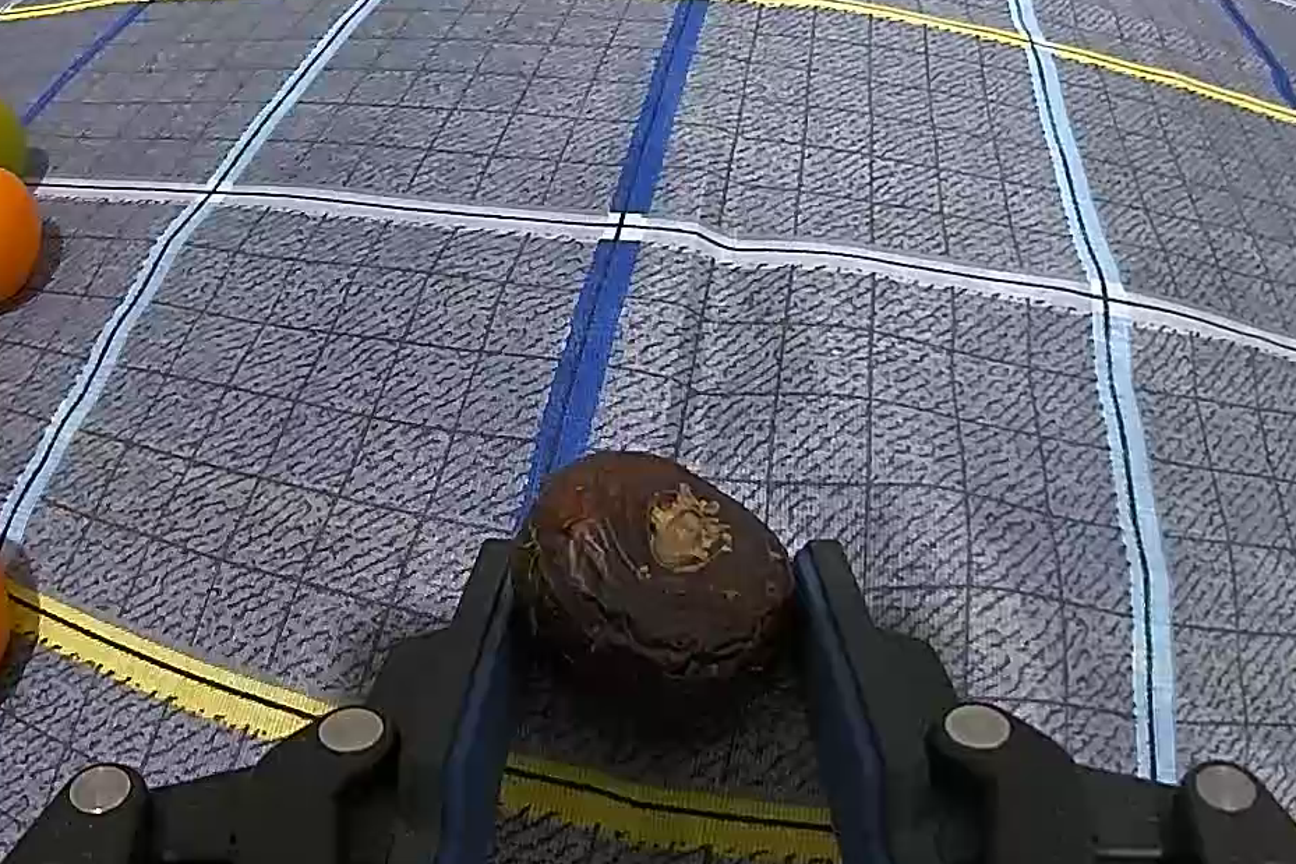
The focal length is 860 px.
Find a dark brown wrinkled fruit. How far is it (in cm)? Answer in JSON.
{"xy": [659, 588], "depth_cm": 10.1}
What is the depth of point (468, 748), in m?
0.077
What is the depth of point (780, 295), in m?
0.165
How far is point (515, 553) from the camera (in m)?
0.111
